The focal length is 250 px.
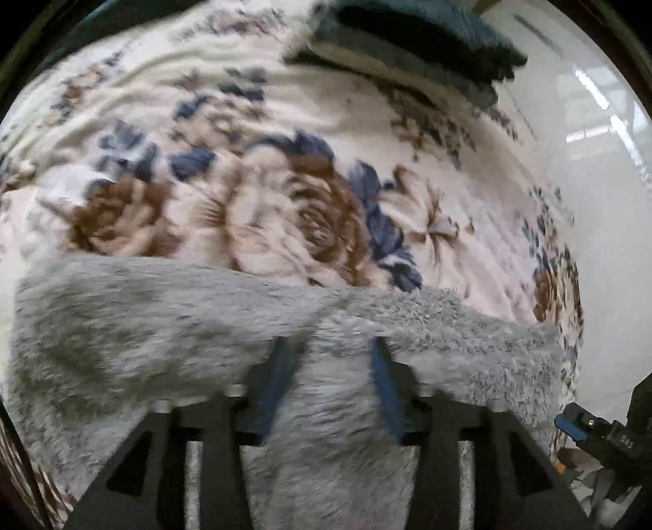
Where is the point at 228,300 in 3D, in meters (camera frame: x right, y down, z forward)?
(-0.066, 0.013, 0.148)

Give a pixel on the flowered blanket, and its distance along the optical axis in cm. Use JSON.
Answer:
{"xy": [285, 142], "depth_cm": 21.2}

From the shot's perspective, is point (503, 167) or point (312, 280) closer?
point (312, 280)

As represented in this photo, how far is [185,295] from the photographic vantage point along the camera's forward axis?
14.2 cm

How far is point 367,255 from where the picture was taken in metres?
0.214

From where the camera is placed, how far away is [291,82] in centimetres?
22.9

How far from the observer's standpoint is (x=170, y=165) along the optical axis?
17.5 cm

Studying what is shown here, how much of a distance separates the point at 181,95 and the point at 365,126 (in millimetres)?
224

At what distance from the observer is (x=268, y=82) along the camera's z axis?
0.220 m

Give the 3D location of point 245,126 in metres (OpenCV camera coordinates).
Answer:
(-0.086, -0.155, 0.203)

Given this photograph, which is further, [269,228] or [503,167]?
[503,167]

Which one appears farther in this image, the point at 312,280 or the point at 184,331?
the point at 312,280

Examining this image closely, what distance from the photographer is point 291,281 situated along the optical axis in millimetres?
188

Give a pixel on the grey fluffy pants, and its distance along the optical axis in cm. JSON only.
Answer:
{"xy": [162, 326], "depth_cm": 13.1}

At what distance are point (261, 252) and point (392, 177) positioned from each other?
0.157 m

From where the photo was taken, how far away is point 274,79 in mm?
223

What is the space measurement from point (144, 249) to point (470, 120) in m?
0.527

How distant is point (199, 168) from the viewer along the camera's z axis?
18.3 cm

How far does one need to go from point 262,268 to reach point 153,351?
10.1cm
